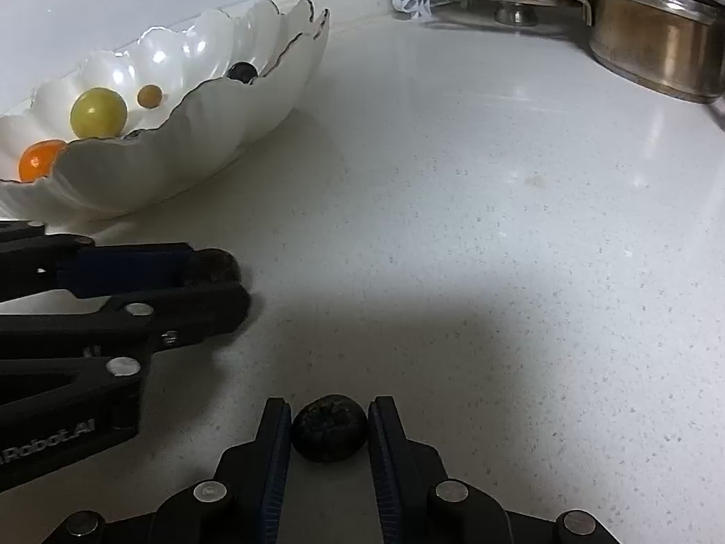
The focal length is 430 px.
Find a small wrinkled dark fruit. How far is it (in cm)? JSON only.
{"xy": [331, 426], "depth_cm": 11.5}
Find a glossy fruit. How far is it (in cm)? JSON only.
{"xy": [99, 114], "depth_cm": 28.1}
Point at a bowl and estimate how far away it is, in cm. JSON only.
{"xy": [208, 117], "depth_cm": 17.9}
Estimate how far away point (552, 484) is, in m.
0.105
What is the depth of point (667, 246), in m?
0.154
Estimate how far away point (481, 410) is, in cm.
12.6
